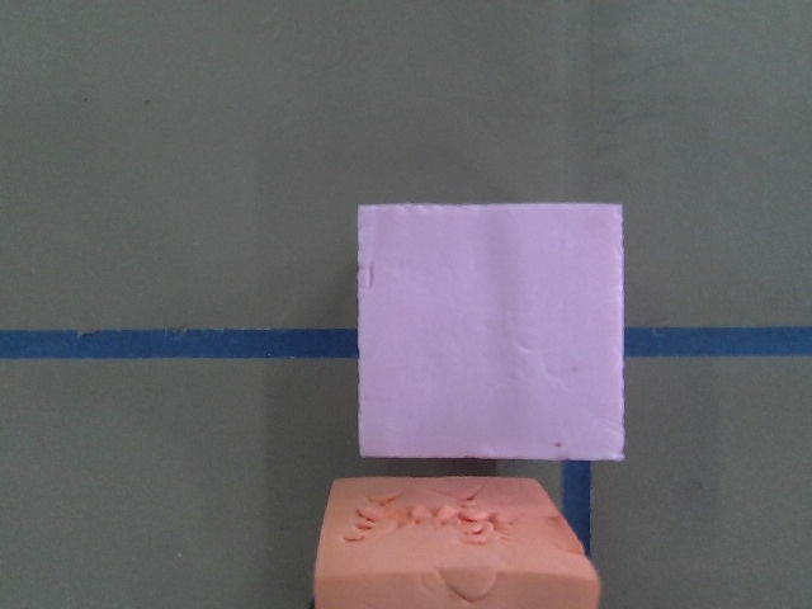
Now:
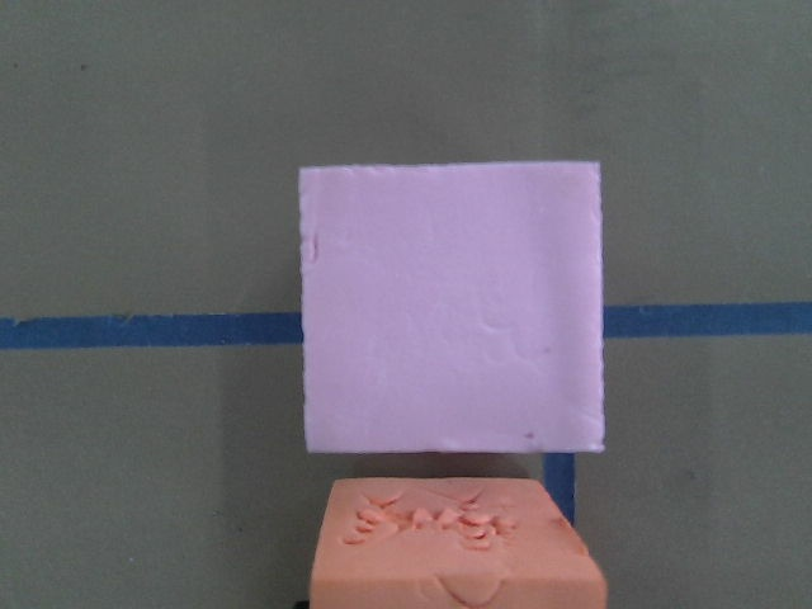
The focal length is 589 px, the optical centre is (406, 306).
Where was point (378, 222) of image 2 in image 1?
[427, 254]
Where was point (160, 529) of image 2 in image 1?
[207, 527]
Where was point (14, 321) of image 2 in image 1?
[77, 333]
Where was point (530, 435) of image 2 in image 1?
[559, 445]
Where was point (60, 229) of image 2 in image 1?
[122, 249]
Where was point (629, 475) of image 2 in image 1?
[641, 484]
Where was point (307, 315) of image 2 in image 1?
[362, 334]
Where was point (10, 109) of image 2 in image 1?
[79, 139]
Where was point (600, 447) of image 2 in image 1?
[620, 456]
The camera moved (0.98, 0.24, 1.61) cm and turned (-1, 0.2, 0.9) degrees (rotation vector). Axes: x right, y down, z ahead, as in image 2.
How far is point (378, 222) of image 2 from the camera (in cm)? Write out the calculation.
In image 1: (427, 254)
Lens distortion: small
Without the rotation = (427, 254) rotated by (1, -0.2, -0.9) degrees = (424, 243)
Parallax in x = 424 − 378 = 46 px
Pixels from centre = 424 − 406 = 18 px
Depth = (focal length × move right − pixels from centre × move ahead) ÷ parallax = (589 × 0.98 − 18 × 1.61) ÷ 46 = (577.22 − 28.98) ÷ 46 = 548.24 ÷ 46 = 11.9 cm
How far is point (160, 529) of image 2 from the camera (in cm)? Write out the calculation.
In image 1: (207, 527)
Lens distortion: small
Without the rotation = (207, 527) rotated by (1, -0.2, -0.9) degrees = (209, 519)
Parallax in x = 209 − 160 = 49 px
Pixels from centre = 209 − 406 = -197 px
Depth = (focal length × move right − pixels from centre × move ahead) ÷ parallax = (589 × 0.98 − (-197) × 1.61) ÷ 49 = (577.22 − (-317.17)) ÷ 49 = 894.39 ÷ 49 = 18.3 cm
